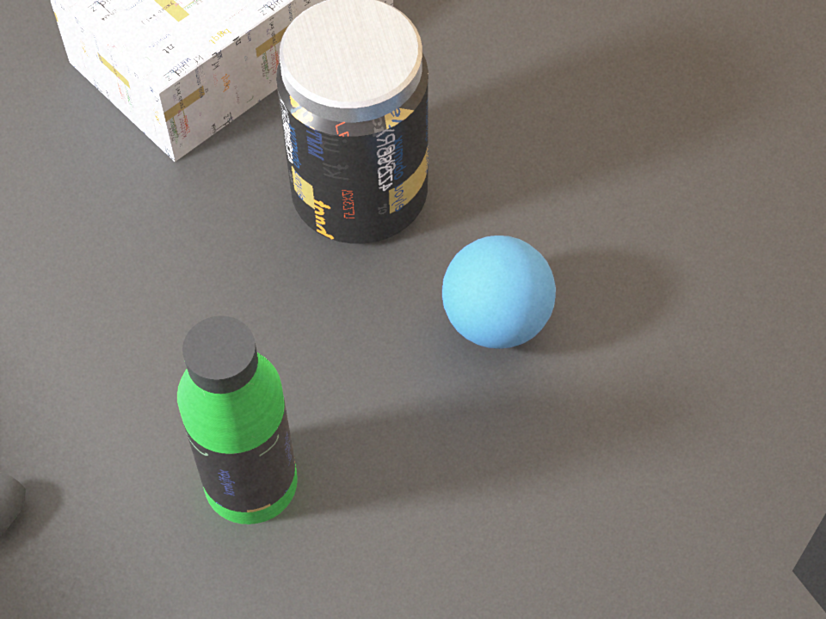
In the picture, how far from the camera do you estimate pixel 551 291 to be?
2.497 ft

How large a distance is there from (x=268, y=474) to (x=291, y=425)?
0.07 metres

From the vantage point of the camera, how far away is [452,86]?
0.88 meters

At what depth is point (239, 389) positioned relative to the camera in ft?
2.12

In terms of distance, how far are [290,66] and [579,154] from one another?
0.640 feet

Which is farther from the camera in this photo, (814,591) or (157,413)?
(157,413)

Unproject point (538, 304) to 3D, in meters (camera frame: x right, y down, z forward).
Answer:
(0.061, -0.002, 0.753)

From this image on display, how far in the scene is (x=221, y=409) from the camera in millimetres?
650

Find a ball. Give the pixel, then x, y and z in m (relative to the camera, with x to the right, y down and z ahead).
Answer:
[498,291], at (0.041, -0.009, 0.746)

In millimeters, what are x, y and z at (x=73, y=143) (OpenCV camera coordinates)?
(-188, -92, 857)

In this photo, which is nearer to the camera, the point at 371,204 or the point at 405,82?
the point at 405,82

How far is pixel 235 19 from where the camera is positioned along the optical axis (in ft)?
2.69

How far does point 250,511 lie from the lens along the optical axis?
0.73 m

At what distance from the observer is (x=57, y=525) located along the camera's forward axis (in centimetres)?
74.3

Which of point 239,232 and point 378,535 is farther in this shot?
point 239,232

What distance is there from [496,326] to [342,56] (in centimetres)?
14.9

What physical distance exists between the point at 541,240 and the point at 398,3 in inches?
7.17

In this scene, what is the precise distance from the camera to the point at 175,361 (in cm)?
78.8
